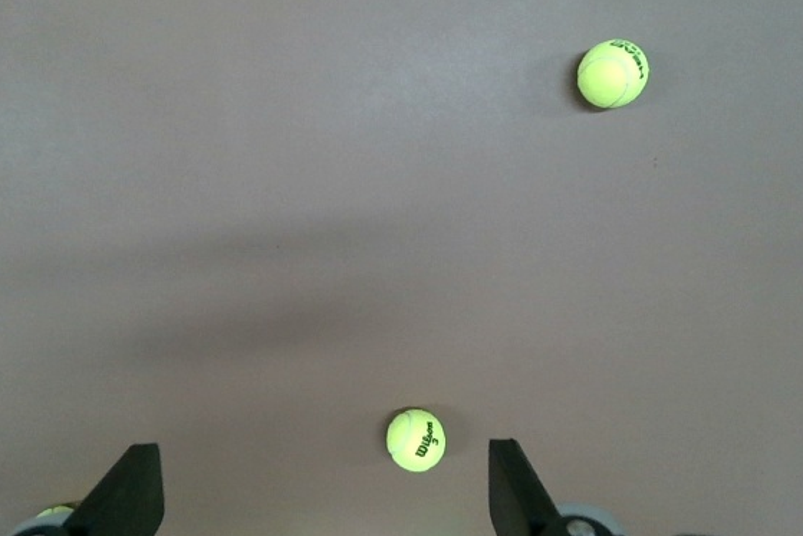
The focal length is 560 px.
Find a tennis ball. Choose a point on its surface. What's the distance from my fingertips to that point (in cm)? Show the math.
Where the fingertips would meet: pixel (325, 449), depth ≈ 16.4 cm
Tennis ball: pixel (612, 72), depth ≈ 54.5 cm
Ahead = object depth − fingertip depth = 54.5 − 16.4 = 38.1 cm
Right of the fingertips ≈ 25.8 cm
Down from the fingertips ≈ -23.1 cm
Straight-line distance = √(ahead² + right² + down²) = √(38.1² + 25.8² + (-23.1)²) = 51.5 cm
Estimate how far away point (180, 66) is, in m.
0.605
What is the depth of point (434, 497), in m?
0.699
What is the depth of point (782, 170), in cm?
61.2
